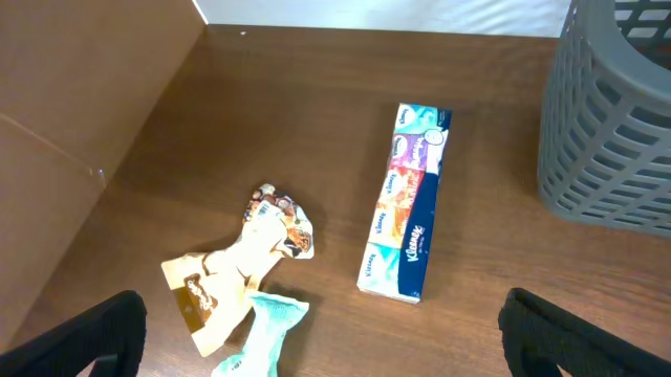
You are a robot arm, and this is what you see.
- lens-to-Kleenex tissue pack distance (centimetres): 39
- width (the Kleenex tissue pack) (centimetres): 7
- the pale teal packet at pixel (280,310) range from camera (centimetres): 43
